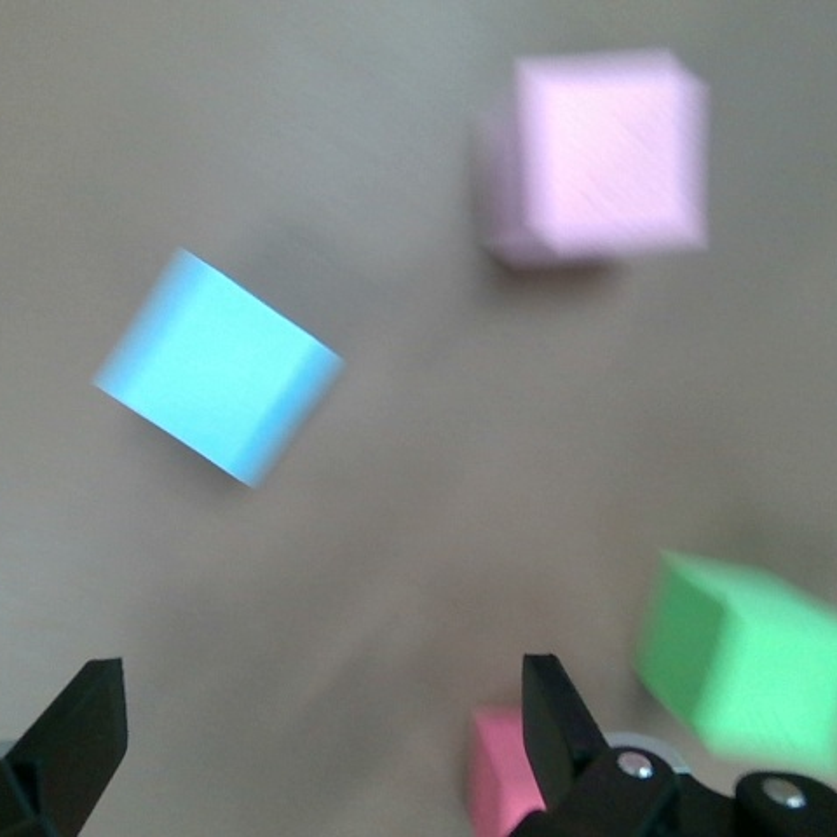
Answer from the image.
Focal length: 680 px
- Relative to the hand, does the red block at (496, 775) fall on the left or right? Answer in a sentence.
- To bring the tool in line with the red block at (496, 775), nudge it right.
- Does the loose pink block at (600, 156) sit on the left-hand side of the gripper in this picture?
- no
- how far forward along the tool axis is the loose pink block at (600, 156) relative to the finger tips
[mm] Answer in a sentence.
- Measured along the approach axis, the fingertips are short of the loose pink block at (600, 156) by 99 mm.
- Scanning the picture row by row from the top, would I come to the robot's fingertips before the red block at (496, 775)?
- Yes.
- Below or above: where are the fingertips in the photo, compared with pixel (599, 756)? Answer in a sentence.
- In the photo, the fingertips are above pixel (599, 756).
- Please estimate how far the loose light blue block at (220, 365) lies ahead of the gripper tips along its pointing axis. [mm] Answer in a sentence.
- Only counting the approach direction, the loose light blue block at (220, 365) is forward of the fingertip plane by 89 mm.
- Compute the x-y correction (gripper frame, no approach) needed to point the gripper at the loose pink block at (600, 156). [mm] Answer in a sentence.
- To center the loose pink block at (600, 156) on the tool axis, the gripper moves 97 mm to the right and 146 mm up.
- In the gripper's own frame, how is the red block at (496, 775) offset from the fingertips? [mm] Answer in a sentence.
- In the end effector's frame, the offset from the fingertips to the red block at (496, 775) is 72 mm to the right, 123 mm down and 136 mm forward.
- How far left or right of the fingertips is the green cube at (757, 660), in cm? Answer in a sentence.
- To line the gripper up with the green cube at (757, 660), it needs to move 17.2 cm to the right.
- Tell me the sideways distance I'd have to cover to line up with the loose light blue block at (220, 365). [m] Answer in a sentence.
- To be in line with the loose light blue block at (220, 365), the fingertips should slide 0.042 m to the left.
